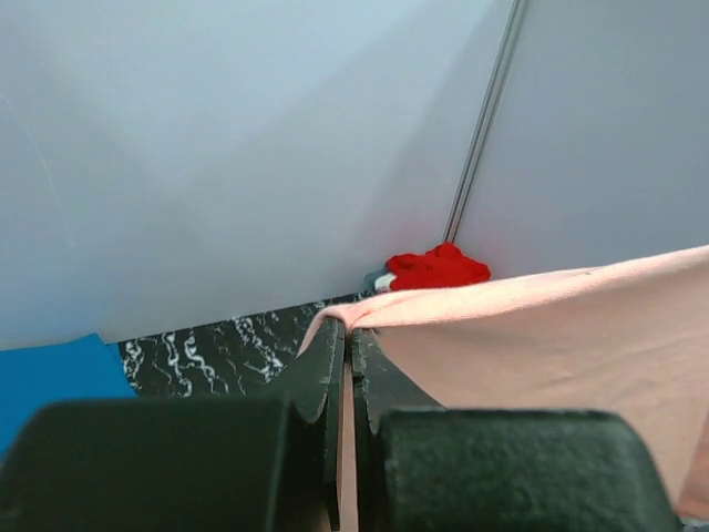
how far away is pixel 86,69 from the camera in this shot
63.0 cm
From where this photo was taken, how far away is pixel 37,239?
70.7 cm
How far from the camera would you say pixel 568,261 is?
102.5 cm
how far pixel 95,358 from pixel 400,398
85.0 cm
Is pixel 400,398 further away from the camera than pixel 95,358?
nope
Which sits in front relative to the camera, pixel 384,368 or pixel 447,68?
pixel 384,368
